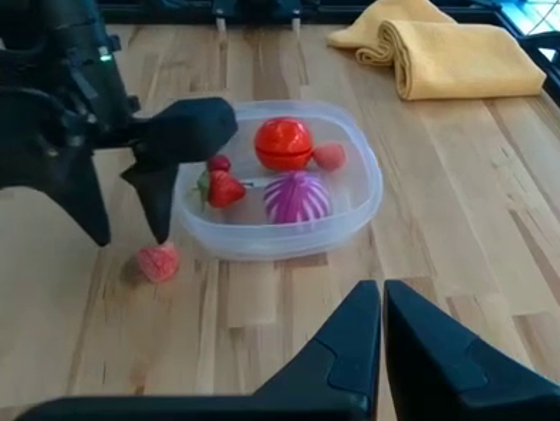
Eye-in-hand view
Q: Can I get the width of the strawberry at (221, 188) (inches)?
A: The real-world width of the strawberry at (221, 188) is close to 1.3 inches.
